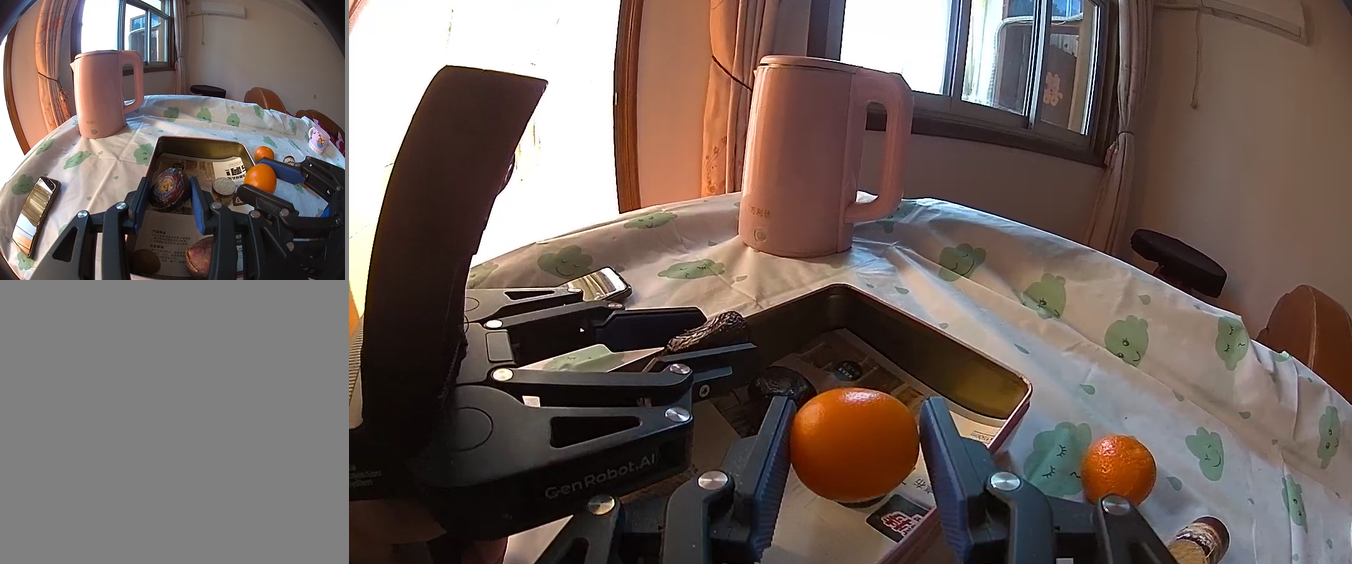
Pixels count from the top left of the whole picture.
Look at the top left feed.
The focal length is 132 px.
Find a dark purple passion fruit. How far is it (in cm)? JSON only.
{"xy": [170, 188], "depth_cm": 10.1}
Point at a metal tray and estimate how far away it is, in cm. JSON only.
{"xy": [201, 143], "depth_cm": 21.8}
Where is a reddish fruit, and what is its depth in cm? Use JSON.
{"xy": [199, 257], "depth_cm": 7.4}
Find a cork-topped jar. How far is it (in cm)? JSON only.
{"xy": [223, 191], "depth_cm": 14.3}
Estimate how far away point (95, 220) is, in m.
0.065
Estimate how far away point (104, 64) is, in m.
0.222
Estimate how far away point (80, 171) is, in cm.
20.0
